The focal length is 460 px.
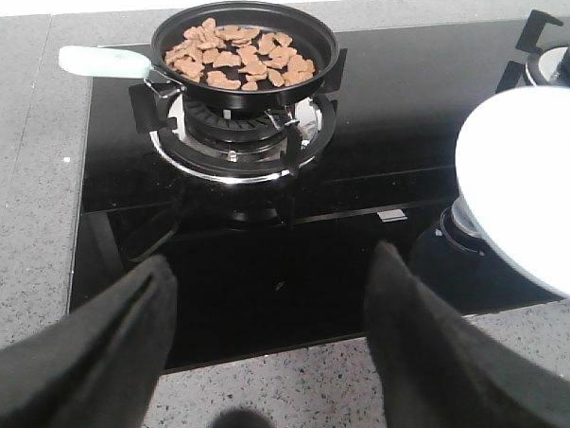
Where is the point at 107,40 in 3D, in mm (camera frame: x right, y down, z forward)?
(-222, -217, 570)

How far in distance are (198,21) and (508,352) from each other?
1.460 ft

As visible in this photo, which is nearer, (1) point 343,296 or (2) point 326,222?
(1) point 343,296

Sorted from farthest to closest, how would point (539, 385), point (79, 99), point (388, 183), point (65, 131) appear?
point (79, 99) → point (65, 131) → point (388, 183) → point (539, 385)

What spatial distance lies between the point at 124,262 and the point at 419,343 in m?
0.300

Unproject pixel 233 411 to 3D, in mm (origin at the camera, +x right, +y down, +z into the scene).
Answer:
(-32, 119, 289)

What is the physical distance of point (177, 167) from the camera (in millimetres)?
414

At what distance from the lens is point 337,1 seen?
2.225ft

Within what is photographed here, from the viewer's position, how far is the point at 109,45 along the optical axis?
0.560 metres

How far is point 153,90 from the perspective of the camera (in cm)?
39.6

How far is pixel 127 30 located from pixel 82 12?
3.27 inches

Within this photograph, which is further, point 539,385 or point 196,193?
point 196,193

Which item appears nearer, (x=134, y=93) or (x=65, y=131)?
(x=134, y=93)

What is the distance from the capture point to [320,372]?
1.011 feet

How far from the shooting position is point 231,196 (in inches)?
15.78

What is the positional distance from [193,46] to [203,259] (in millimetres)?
204

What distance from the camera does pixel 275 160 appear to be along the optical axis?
416 mm

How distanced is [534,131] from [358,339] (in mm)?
210

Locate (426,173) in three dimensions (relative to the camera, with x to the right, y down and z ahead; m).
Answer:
(0.132, -0.038, 0.433)

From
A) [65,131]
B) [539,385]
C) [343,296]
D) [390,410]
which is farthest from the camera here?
[65,131]

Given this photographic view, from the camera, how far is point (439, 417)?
83 millimetres

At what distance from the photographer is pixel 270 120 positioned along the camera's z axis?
1.351ft

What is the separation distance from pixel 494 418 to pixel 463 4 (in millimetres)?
752
